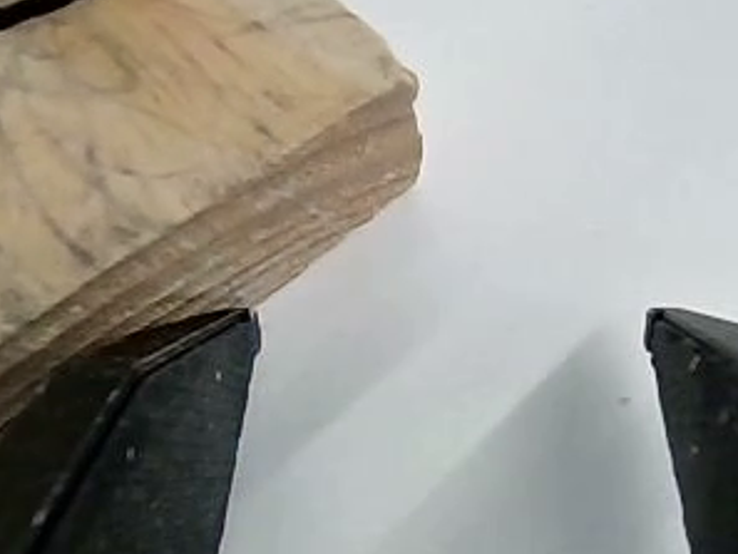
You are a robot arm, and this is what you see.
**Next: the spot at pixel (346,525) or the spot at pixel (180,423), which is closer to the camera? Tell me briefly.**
The spot at pixel (180,423) is nearer the lens.

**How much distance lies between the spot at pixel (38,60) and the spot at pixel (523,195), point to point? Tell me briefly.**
They're about 7.4 centimeters apart.

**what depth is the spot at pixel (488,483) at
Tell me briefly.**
About 10.6 centimeters.

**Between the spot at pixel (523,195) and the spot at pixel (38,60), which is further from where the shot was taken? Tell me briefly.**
The spot at pixel (523,195) lies farther out.

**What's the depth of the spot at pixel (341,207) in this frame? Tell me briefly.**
The spot at pixel (341,207) sits about 11.8 centimeters away.

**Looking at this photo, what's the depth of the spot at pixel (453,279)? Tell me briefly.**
12.1 centimeters, roughly.

